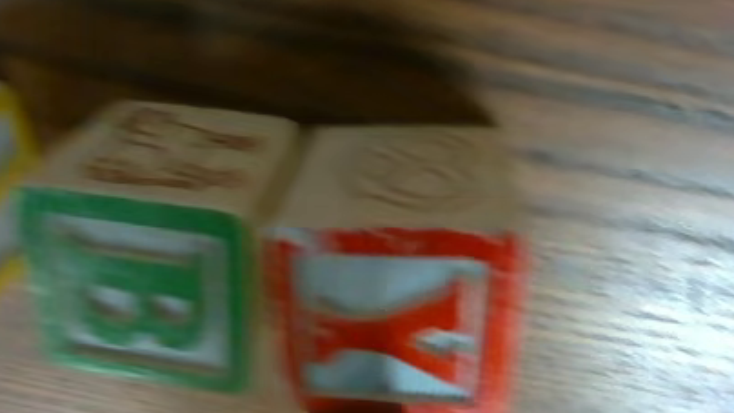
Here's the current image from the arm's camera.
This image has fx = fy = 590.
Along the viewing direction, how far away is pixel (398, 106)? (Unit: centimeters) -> ~9 centimeters
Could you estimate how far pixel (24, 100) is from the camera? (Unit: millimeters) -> ~97 millimeters
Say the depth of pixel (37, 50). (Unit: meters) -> ~0.09 meters
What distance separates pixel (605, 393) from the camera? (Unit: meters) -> ~0.11 meters
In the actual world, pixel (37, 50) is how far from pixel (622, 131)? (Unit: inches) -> ~4 inches
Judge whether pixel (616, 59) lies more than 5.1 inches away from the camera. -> no
